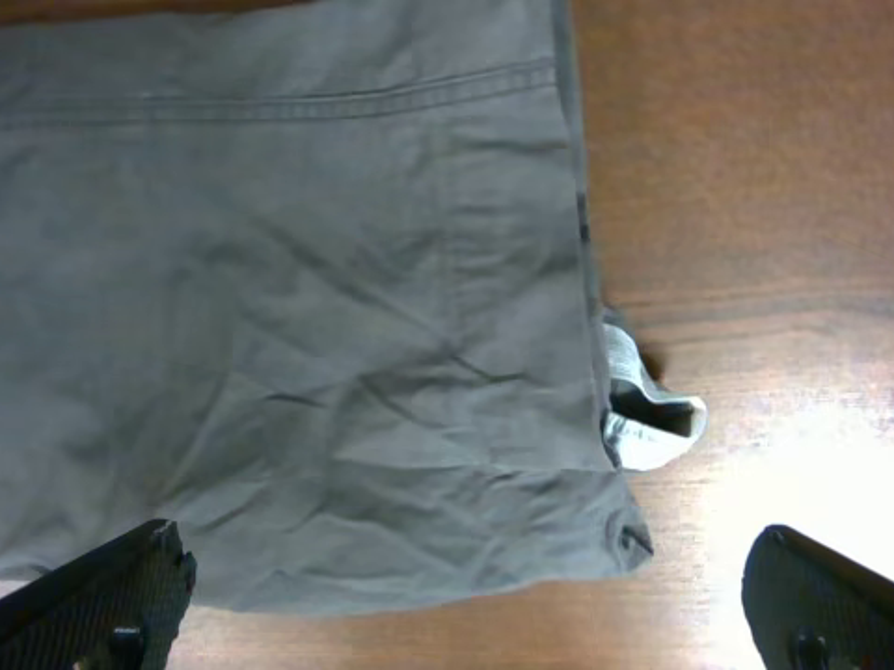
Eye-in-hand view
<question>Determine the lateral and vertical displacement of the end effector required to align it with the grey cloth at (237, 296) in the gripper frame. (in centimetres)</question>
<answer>11.6 cm left, then 3.8 cm down</answer>
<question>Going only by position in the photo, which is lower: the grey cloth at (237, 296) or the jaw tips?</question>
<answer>the jaw tips</answer>
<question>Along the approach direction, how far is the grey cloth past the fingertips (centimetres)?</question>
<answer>approx. 21.1 cm</answer>
